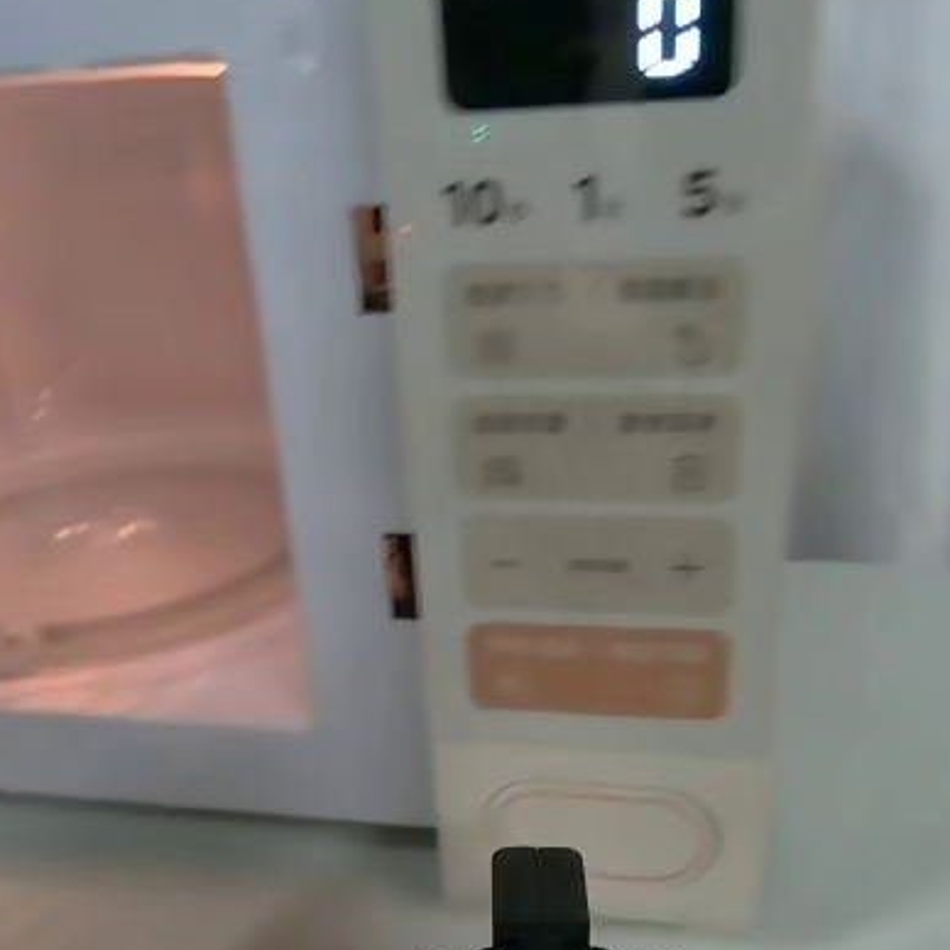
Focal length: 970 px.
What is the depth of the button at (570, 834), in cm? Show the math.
Real span ≈ 5.6 cm
Edges: (490, 834), (718, 834)
Span in the image = 718 - 490 = 228 px
Depth = focal length * real span / span in the image = 970 * 5.6 / 228 = 23.8 cm
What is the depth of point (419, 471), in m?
0.208
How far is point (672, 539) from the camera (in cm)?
20.4
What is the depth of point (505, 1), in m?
0.169
